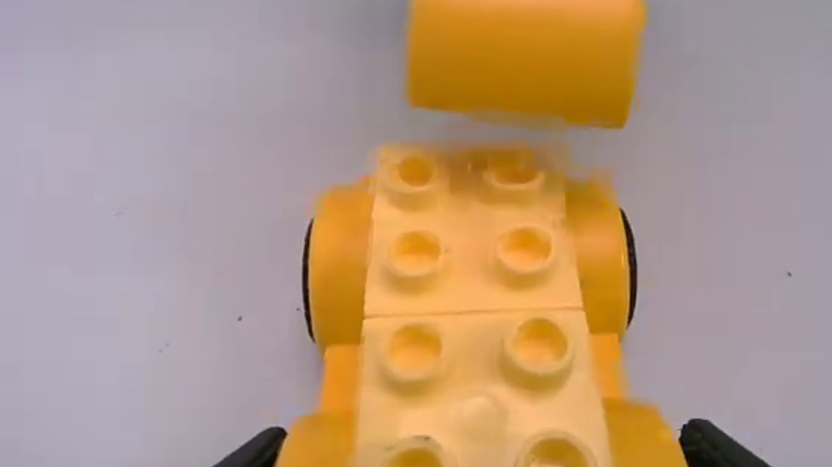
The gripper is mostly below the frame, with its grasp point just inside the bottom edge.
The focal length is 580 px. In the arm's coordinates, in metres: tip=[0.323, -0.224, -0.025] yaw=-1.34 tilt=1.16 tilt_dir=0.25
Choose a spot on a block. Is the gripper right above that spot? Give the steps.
Block: at (523, 36)
Where the gripper would land: (486, 455)
Offset right in the image: about 0.007 m
Offset up in the image: about 0.039 m
Image right, in the arm's axes = (cos(yaw), sin(yaw)) = (cos(-1.34), sin(-1.34)) = (0.229, -0.973)
Image up, in the arm's axes = (-sin(yaw), cos(yaw)) = (0.973, 0.229)
Move = offset right * image right + offset up * image up = 0.007 * (0.229, -0.973) + 0.039 * (0.973, 0.229) = (0.040, 0.002) m
Goal = tip + move = (0.323, -0.224) + (0.040, 0.002) = (0.363, -0.222) m
Length of the move = sqrt(0.040^2 + 0.002^2) = 0.040 m
Lined up (within 0.02 m)? 0.040 >= 0.02, so no
